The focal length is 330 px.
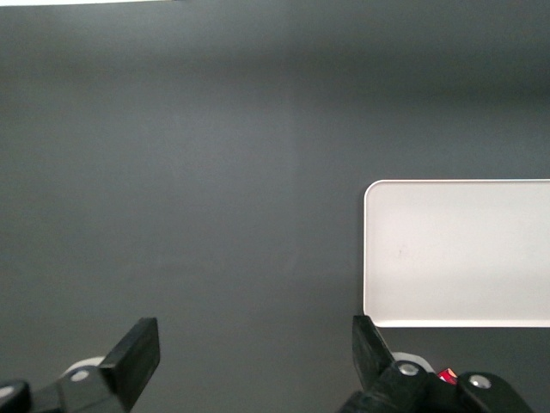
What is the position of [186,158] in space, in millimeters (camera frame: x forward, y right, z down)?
(603, -164, -94)

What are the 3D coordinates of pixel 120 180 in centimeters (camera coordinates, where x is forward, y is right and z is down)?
(60.6, -28.6, -5.6)

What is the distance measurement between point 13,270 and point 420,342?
2.511 feet

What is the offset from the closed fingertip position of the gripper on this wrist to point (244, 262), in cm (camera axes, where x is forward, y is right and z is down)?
(44.4, -4.8, 4.2)

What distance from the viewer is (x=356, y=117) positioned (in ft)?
1.951

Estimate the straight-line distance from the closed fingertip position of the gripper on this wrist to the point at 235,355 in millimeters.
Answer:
502

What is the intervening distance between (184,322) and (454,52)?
68.8 cm

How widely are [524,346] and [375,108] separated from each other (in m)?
0.509

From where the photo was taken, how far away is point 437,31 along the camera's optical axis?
0.587 metres

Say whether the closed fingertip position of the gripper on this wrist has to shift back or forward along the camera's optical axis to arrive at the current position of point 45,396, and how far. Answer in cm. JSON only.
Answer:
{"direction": "back", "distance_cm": 6.2}

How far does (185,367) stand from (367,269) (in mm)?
382

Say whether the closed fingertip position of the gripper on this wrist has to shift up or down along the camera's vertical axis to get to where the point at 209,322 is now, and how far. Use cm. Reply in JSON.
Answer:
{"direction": "down", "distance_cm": 15.2}

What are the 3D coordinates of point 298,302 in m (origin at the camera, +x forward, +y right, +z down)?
(0.608, 0.039, 0.167)

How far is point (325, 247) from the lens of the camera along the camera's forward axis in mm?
605

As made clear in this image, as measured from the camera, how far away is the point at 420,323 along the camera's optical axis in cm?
60.6

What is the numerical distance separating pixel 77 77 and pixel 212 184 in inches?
12.36

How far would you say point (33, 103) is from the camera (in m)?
0.605

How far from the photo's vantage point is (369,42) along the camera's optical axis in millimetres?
590

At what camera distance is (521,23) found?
583 mm

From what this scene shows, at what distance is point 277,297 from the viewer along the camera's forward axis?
0.608 metres

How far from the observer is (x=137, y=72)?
1.966 ft

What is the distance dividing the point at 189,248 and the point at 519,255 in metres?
0.598
